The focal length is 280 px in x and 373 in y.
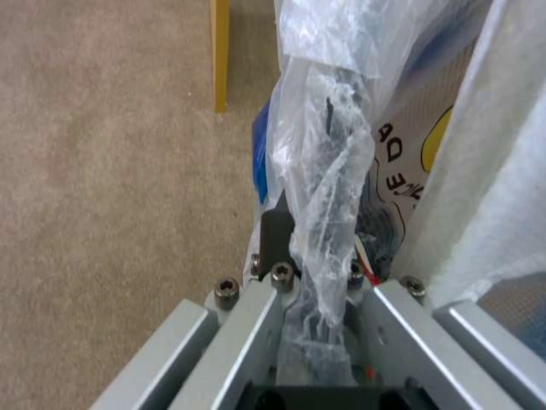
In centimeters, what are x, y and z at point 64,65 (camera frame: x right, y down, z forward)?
(-47.1, -23.9, 61.3)

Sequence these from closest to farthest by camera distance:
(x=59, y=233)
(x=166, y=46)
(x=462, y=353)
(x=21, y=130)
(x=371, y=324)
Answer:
1. (x=462, y=353)
2. (x=371, y=324)
3. (x=59, y=233)
4. (x=21, y=130)
5. (x=166, y=46)

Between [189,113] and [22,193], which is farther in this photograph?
[189,113]

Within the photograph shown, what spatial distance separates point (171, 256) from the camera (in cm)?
43.9

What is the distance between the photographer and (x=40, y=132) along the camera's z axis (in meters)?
0.513

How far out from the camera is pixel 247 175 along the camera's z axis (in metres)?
0.542

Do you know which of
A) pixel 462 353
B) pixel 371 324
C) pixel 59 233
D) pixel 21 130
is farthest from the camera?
pixel 21 130

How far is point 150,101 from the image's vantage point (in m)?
0.601

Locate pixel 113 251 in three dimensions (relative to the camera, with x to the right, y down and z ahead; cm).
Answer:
(-24.9, 5.2, 42.7)

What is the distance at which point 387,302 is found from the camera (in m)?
0.085

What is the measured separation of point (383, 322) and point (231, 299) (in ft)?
0.164

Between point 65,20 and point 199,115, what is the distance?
1.426ft

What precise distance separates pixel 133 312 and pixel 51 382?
0.105m

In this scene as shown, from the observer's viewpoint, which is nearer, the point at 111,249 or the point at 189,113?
the point at 111,249

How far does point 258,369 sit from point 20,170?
587 mm

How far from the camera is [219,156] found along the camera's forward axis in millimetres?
553

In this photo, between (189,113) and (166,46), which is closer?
(189,113)

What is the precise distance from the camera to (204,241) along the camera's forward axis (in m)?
0.460

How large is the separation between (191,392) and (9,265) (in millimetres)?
492

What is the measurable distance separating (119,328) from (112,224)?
0.450 feet

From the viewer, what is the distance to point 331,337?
9.4 centimetres

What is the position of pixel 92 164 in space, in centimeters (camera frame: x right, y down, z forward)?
(-33.0, -5.8, 49.8)

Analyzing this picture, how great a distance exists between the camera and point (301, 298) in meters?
0.098
